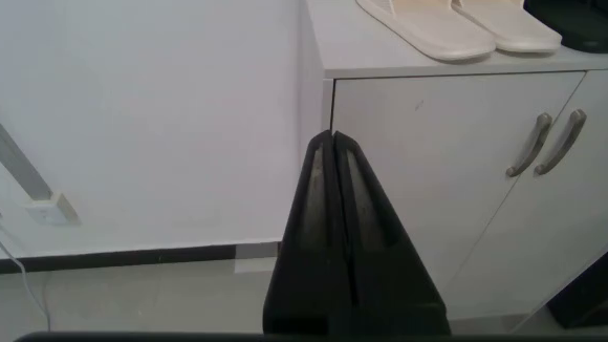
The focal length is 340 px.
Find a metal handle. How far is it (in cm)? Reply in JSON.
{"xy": [577, 118], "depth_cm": 31.8}
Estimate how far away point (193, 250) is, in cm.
81.9
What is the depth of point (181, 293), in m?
0.800
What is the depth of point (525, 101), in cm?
30.6
